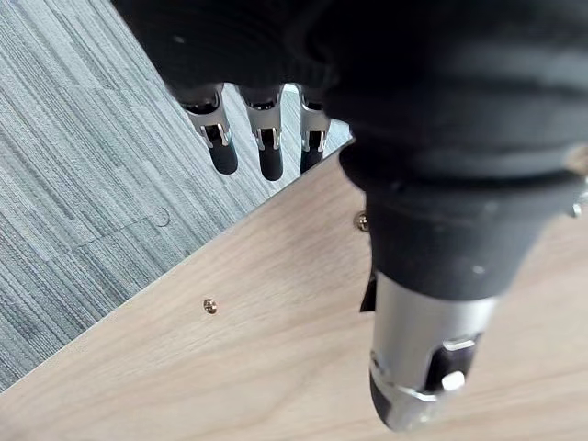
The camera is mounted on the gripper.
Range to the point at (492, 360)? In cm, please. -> 7.6 cm
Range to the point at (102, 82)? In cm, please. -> 101.0 cm
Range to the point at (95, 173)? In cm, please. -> 82.3 cm
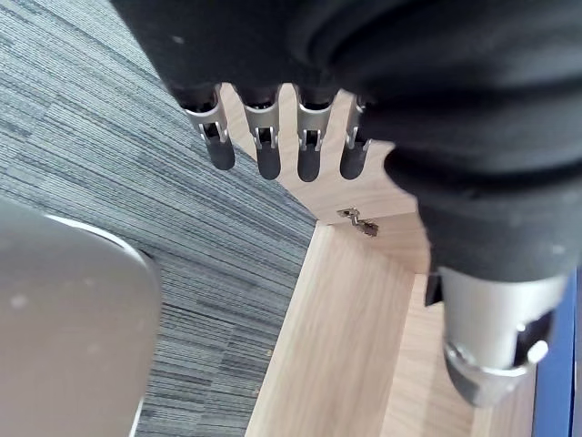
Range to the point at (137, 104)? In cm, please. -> 54.5 cm
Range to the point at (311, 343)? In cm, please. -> 64.1 cm
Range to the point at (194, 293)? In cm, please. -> 57.4 cm
